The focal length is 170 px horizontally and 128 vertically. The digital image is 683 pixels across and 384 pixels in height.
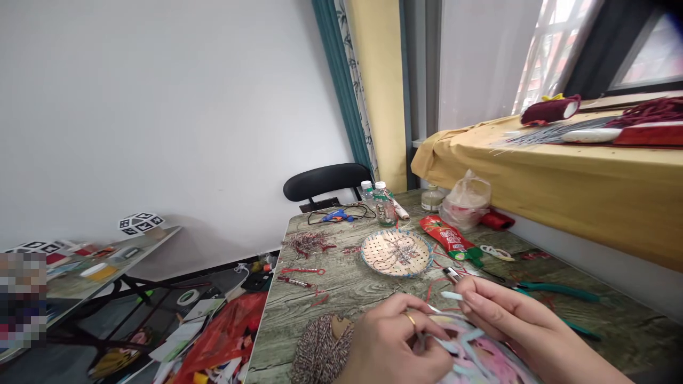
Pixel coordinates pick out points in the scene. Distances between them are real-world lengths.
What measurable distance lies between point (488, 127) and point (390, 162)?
338 millimetres

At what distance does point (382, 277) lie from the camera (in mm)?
420

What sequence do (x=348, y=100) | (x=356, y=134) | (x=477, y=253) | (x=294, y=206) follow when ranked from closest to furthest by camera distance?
(x=477, y=253), (x=348, y=100), (x=356, y=134), (x=294, y=206)

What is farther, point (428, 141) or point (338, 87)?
point (338, 87)

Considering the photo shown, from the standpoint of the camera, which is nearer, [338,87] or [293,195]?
[338,87]

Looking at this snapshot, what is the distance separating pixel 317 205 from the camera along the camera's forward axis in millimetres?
1123

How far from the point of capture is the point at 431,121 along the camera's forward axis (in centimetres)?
58.0

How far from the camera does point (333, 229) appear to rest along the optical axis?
65.1cm

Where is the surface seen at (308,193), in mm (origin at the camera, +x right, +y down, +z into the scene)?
(-192, 10, 967)

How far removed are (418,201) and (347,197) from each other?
1.668ft

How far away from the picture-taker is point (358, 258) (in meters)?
0.492

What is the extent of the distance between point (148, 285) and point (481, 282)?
2128 mm

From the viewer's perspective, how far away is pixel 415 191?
834 mm

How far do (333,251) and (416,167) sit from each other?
1.657 ft

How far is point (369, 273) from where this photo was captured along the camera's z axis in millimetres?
440

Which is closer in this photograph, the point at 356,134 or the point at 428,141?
the point at 428,141

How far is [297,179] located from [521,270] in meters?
0.874

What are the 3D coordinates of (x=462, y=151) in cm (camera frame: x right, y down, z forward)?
(33.4, -15.0, 46.4)

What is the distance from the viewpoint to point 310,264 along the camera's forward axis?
0.507m

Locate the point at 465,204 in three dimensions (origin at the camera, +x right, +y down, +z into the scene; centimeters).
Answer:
(33.1, 4.2, 45.1)

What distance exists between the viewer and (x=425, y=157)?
1.974 feet

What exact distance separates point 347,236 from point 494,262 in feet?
1.304

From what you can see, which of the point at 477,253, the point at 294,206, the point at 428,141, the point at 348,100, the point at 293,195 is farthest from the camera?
the point at 294,206
